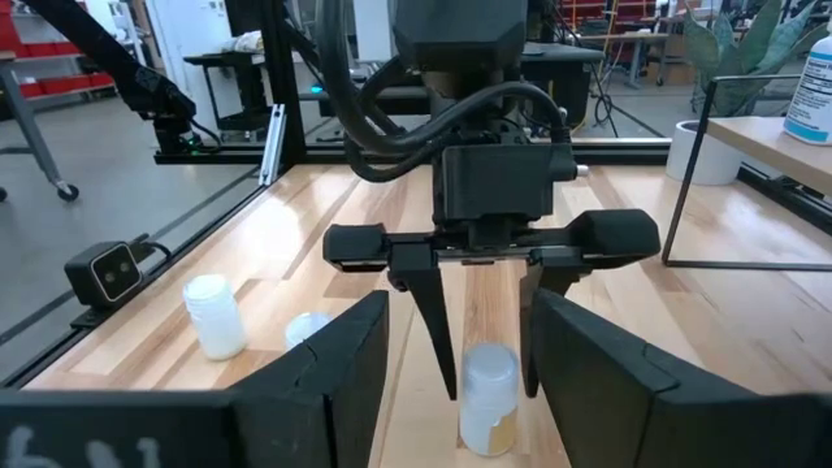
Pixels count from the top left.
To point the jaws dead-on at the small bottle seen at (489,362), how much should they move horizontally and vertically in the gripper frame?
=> The offset is 1.1 inches to the right and 3.5 inches down.
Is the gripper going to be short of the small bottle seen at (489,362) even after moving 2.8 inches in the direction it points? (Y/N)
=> Y
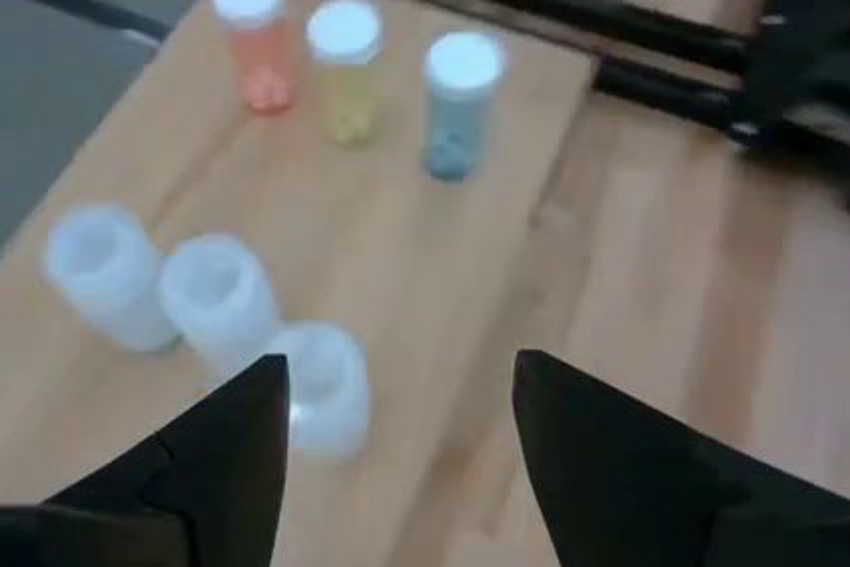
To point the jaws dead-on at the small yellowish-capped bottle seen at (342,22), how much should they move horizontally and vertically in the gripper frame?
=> The offset is 0.4 inches to the left and 2.4 inches up.
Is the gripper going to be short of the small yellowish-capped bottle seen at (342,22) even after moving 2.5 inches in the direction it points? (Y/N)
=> Y
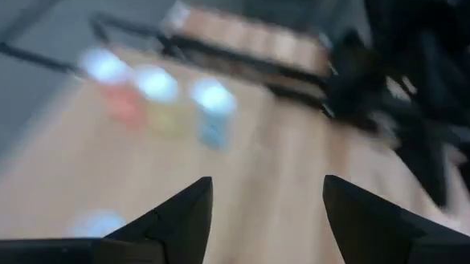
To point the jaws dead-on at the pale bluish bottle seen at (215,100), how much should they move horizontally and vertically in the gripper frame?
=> The offset is 1.3 inches to the left and 0.7 inches up.
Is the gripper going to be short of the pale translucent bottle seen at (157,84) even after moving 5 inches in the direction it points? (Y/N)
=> N
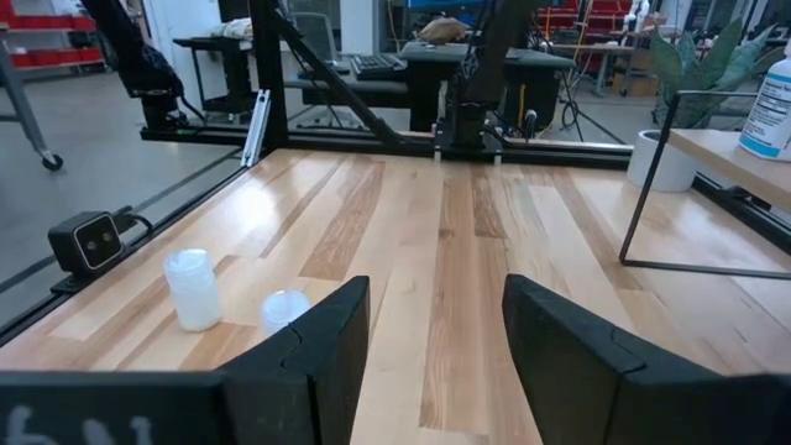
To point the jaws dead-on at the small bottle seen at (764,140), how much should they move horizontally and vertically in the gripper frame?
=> The offset is 10.0 inches to the right and 0.6 inches up.
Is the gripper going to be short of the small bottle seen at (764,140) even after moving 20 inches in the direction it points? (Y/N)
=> N
